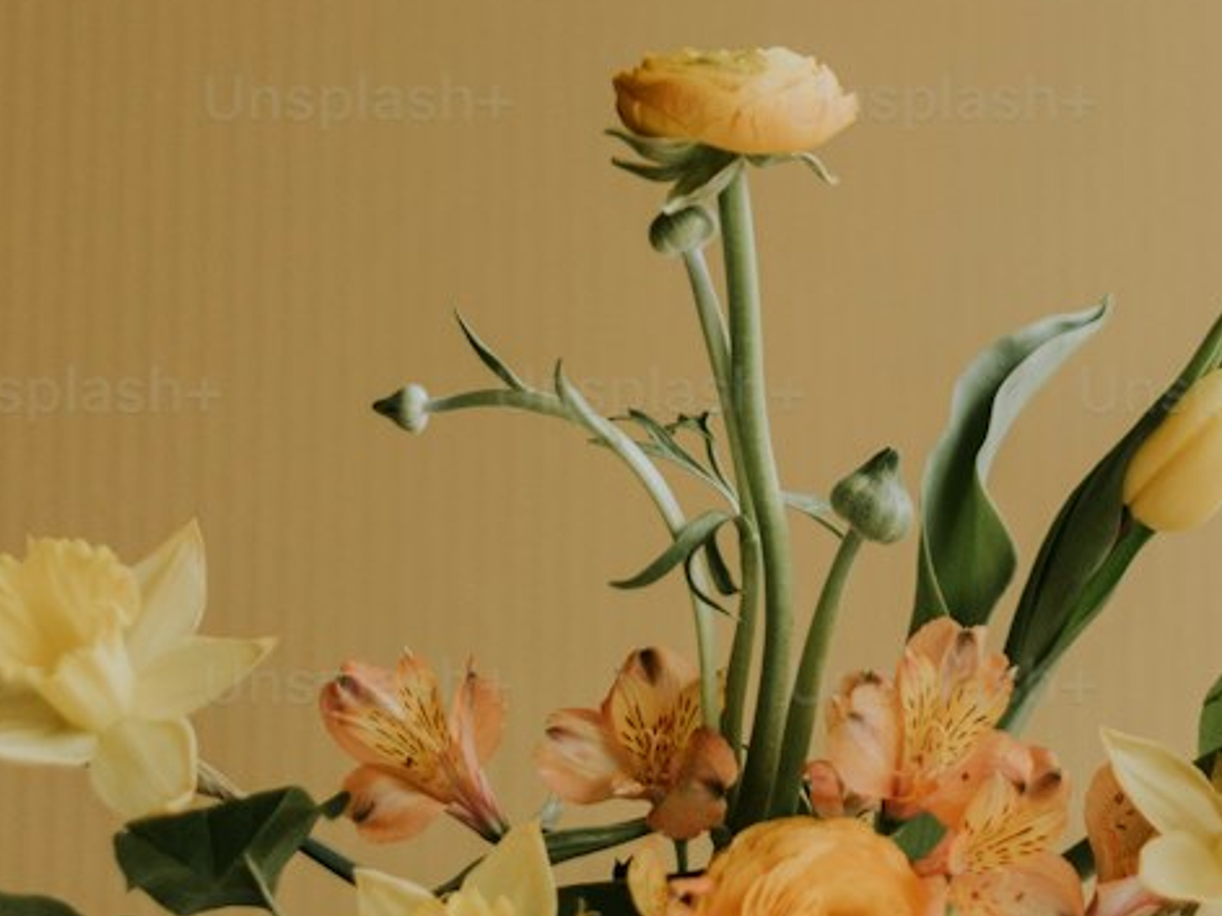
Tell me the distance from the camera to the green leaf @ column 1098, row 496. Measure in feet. 4.3 ft.
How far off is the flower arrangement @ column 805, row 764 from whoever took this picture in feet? 4.2 ft.
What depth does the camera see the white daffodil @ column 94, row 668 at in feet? 4.1 ft.
